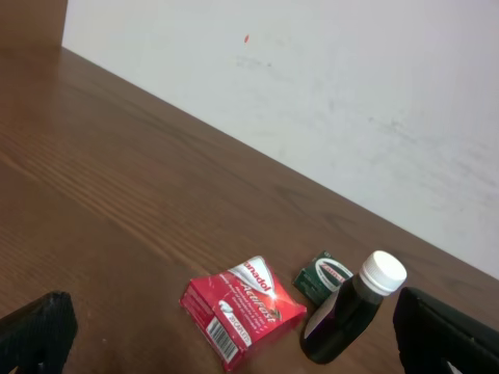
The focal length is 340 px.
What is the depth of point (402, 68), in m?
0.503
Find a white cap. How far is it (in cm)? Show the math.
Pixel: (383, 273)
Endpoints: (368, 287), (396, 259)
Size in the image = √((396 - 368)² + (287 - 259)²) = 40 px
True size ≈ 3.3 cm
Distance = focal length × true size / size in the image = 340 × 3.3 / 40 = 28.1 cm
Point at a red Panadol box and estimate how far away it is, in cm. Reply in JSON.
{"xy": [237, 301], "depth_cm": 27.2}
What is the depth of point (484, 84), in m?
0.474
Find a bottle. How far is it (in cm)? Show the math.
Pixel: (343, 316)
Endpoints: (305, 354), (398, 261)
Size in the image = √((398 - 305)² + (354 - 261)²) = 132 px
True size ≈ 11.5 cm
Distance = focal length × true size / size in the image = 340 × 11.5 / 132 = 29.6 cm
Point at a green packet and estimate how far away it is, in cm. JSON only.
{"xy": [324, 274], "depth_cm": 36.3}
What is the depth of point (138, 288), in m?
0.292
